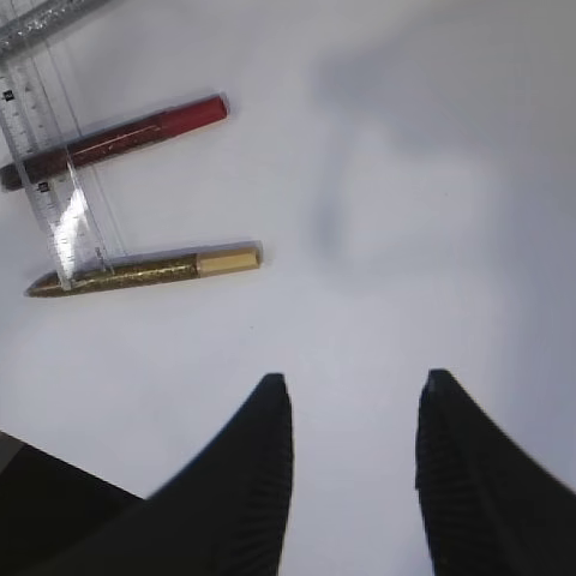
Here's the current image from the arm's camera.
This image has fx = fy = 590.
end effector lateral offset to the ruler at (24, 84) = left: 0.170 m
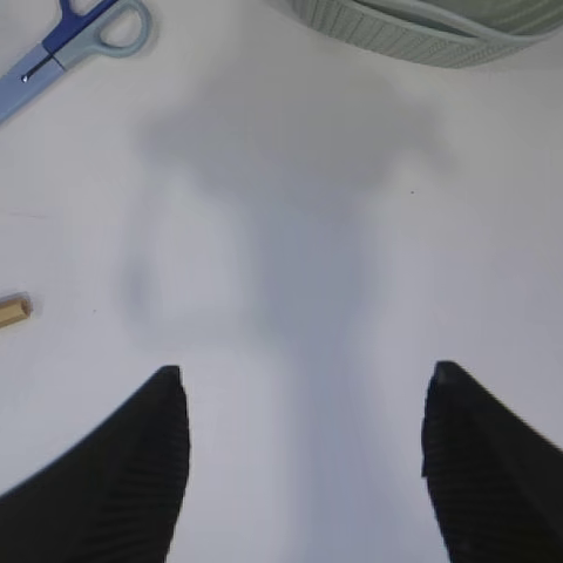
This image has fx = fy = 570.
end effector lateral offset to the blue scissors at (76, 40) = left: 0.117 m
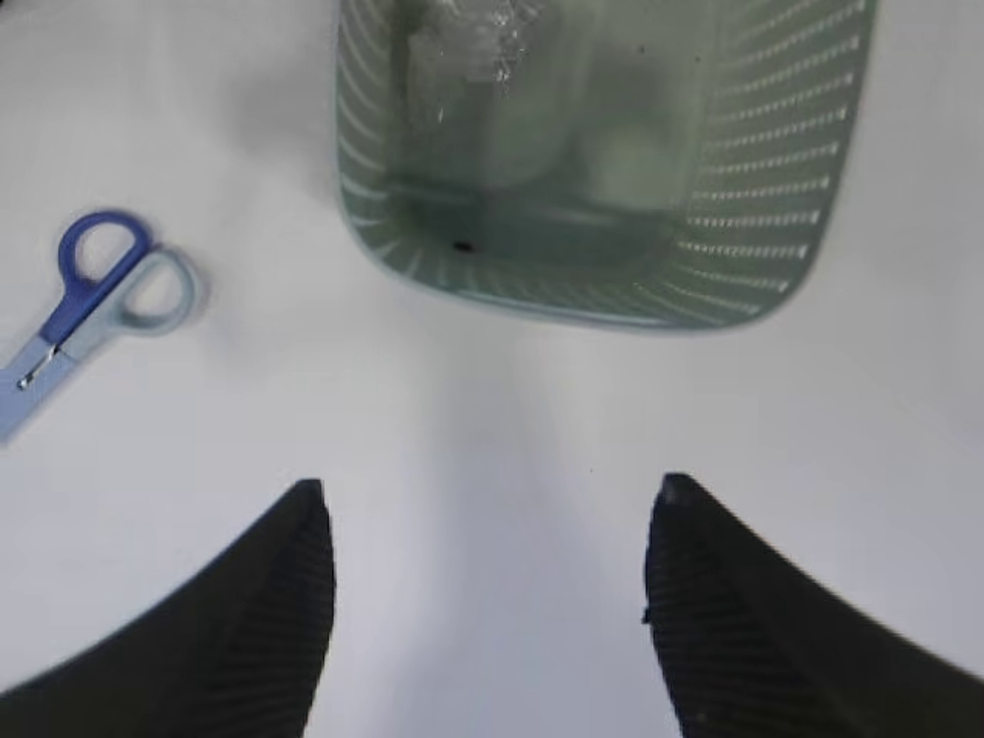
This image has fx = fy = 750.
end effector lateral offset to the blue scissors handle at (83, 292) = left: 0.147 m
